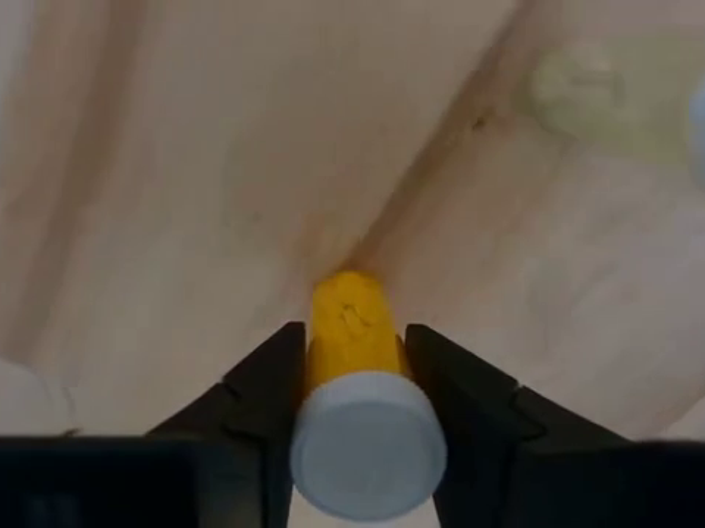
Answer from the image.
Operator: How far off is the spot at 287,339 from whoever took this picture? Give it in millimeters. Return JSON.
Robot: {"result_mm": 94}
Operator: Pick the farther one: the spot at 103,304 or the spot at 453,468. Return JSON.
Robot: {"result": "spot at 103,304"}
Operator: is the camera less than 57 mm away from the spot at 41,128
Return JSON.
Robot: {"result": false}
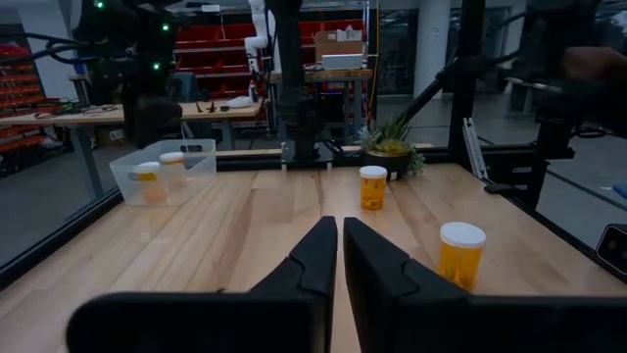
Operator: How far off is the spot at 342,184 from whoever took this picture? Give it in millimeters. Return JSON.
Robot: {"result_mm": 652}
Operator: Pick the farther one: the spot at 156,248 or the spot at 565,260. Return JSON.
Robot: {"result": "spot at 156,248"}
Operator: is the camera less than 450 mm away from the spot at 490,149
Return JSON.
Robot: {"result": false}
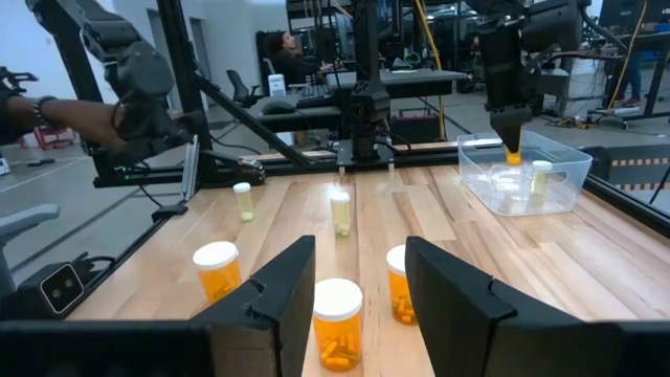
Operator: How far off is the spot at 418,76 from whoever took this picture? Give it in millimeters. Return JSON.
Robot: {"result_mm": 1169}
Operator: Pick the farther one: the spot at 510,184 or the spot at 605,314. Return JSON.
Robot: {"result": "spot at 510,184"}
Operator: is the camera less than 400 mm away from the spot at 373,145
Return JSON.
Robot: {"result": false}
